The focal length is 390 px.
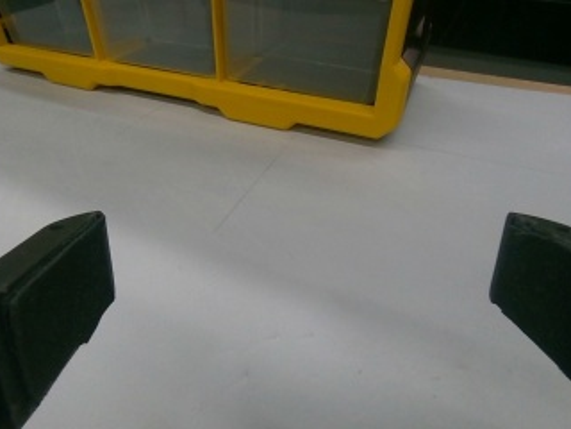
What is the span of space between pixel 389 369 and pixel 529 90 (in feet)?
1.056

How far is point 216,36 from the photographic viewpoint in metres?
0.272

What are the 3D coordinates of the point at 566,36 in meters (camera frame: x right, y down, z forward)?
(0.742, -0.470, 1.051)

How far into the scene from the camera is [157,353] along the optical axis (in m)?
0.148

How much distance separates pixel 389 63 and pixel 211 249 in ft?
0.496

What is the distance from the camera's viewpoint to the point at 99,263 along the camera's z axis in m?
0.081

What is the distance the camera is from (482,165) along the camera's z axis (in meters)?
0.257

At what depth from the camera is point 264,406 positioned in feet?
0.441

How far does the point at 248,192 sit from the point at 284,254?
2.16 inches

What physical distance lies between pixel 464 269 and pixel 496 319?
0.092 feet

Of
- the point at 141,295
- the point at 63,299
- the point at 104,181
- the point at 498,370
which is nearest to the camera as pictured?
the point at 63,299

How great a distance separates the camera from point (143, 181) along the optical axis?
234 millimetres

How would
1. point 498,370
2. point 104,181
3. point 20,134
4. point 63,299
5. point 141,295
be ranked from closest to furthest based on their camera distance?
point 63,299
point 498,370
point 141,295
point 104,181
point 20,134

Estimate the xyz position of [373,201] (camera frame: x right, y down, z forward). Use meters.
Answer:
(0.051, -0.008, 0.226)

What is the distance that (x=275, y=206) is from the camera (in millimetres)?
220

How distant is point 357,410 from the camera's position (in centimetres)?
13.5

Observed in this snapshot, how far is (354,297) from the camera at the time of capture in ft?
0.566

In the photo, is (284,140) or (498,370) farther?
(284,140)

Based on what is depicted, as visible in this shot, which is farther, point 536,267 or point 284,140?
point 284,140

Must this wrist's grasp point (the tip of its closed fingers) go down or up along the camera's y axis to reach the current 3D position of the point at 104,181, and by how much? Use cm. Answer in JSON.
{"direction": "up", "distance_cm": 2.7}

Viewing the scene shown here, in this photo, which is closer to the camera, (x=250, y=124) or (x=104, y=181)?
(x=104, y=181)

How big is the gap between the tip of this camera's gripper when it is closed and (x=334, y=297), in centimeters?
6.9

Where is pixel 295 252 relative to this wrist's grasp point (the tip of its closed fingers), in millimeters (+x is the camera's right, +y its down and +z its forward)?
(1, 13, 80)

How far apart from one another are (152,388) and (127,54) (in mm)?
278

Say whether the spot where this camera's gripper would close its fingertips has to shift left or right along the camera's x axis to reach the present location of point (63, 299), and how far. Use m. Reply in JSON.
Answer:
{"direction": "left", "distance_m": 0.044}

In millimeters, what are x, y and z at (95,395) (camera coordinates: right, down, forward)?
(-68, 65, 135)

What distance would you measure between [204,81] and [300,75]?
0.077 meters
